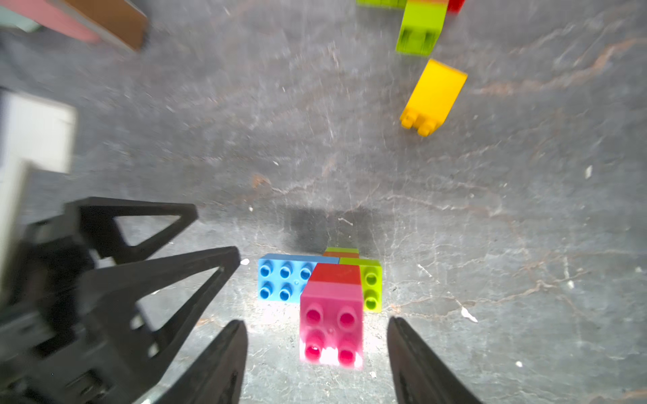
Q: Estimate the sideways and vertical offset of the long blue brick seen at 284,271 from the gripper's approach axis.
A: 0.027 meters left / 0.036 meters down
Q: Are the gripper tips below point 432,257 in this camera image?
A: yes
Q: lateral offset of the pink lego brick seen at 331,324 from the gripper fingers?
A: 0.006 meters right
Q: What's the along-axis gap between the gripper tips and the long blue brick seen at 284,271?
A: 0.071 meters
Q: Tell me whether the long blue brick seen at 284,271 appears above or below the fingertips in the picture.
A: above
